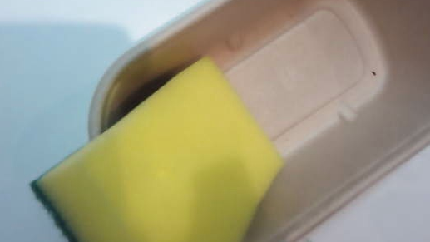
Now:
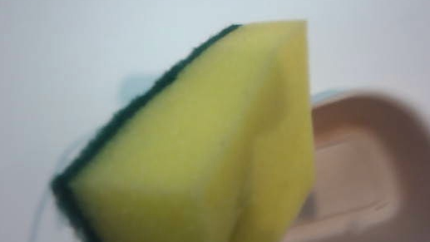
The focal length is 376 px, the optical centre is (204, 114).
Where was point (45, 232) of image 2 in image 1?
out of view
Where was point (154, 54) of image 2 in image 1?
out of view
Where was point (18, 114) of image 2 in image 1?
out of view
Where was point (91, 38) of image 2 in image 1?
out of view
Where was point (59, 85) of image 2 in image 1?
out of view
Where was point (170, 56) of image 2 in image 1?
out of view
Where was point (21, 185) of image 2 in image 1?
out of view
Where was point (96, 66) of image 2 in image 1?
out of view
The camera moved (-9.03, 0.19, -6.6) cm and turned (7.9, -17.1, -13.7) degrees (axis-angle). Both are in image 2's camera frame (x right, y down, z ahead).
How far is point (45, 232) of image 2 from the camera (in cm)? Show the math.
In image 1: out of view, so can't triangulate
Depth ≈ 30.9 cm
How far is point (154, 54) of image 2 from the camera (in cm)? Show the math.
In image 1: out of view, so can't triangulate
Depth ≈ 30.7 cm
